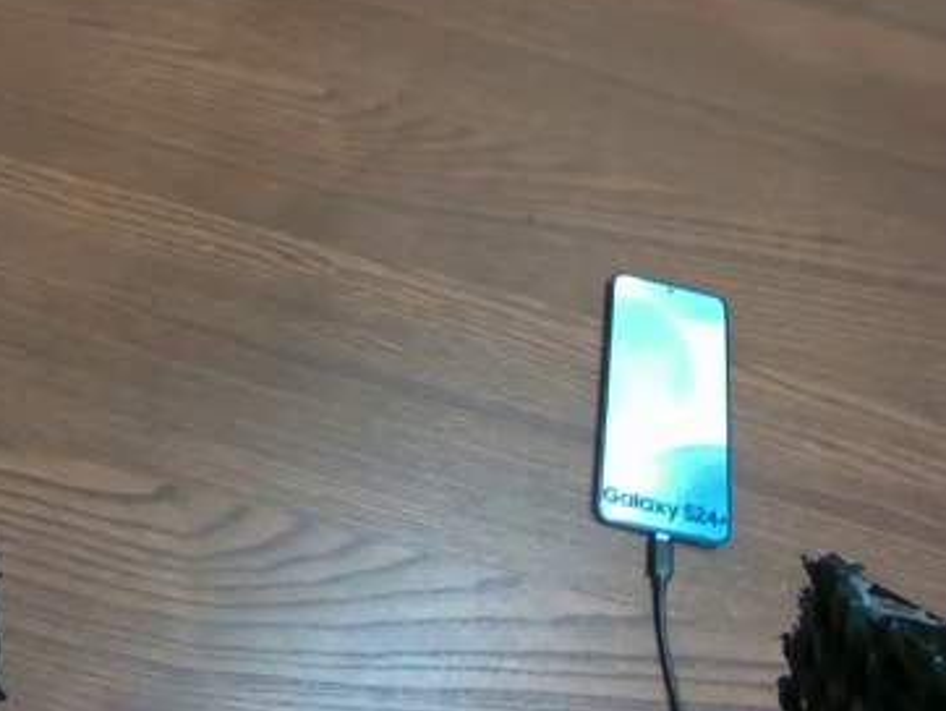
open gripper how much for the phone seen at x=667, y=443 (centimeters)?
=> Around 7.5 cm.
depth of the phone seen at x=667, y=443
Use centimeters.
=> Around 47.6 cm.
